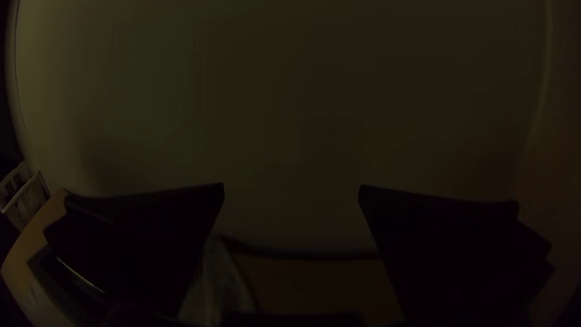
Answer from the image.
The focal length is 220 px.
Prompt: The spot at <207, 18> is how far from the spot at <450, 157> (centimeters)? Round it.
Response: 44 centimeters

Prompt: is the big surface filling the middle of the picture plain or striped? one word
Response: plain

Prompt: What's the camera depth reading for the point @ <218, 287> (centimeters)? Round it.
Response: 33 centimeters

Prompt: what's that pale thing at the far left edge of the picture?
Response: looks like a white basket with slots

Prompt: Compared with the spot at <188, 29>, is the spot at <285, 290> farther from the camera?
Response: yes

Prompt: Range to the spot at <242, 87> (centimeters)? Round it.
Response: 27 centimeters

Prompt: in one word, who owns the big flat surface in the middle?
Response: unknown

